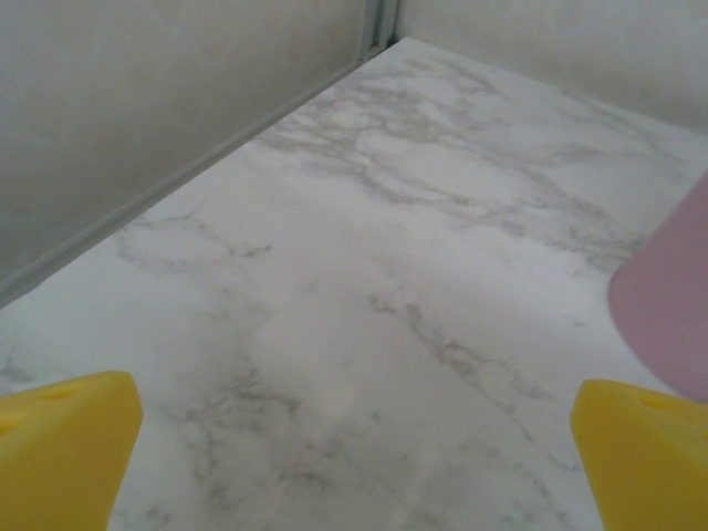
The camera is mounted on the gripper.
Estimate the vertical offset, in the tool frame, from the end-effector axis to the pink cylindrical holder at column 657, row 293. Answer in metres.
The gripper's vertical error to the pink cylindrical holder at column 657, row 293, expressed in its own frame, is 0.040 metres down.
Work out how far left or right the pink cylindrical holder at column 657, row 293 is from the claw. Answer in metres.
For the pink cylindrical holder at column 657, row 293: 0.142 metres to the right.
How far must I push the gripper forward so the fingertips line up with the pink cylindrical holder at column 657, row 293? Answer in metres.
Around 0.105 metres to go.
